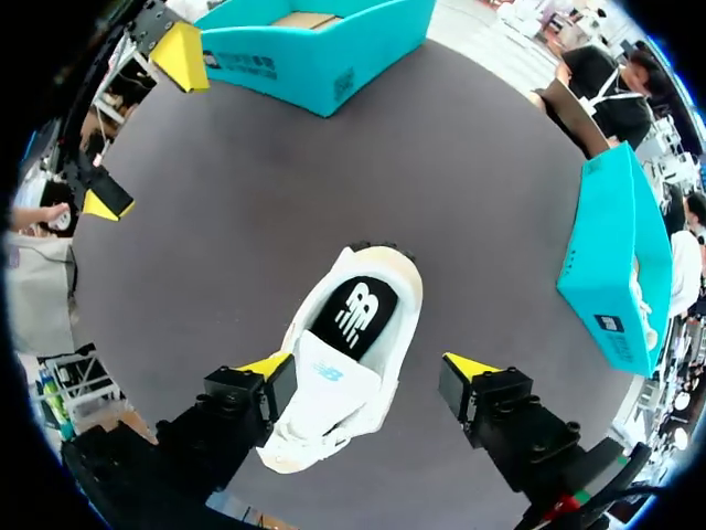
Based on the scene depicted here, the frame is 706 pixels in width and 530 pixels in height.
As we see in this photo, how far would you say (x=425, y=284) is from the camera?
0.259 metres

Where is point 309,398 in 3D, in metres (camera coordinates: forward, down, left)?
(0.162, 0.101, 0.048)

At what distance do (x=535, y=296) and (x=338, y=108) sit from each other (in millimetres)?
382

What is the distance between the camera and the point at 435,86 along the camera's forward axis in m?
0.274

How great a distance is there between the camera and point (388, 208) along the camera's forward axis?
26.0cm

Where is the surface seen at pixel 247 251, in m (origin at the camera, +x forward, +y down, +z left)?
(0.249, -0.024, 0.144)

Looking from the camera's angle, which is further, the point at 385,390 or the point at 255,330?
the point at 255,330

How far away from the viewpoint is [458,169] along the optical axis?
0.268 meters

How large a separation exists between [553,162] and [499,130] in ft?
0.411

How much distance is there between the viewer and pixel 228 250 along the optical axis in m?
0.247

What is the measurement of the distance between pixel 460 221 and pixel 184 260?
0.366 metres

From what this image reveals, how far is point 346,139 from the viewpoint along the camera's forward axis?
0.262 meters

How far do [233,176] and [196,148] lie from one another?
0.361 feet

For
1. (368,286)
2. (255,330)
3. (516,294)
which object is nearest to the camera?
(368,286)

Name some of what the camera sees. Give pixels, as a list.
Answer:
- collar (368, 366)

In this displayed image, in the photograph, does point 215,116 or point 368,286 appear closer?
point 368,286

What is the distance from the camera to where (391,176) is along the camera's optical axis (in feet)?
0.861

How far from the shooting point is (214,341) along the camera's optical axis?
24.0 cm
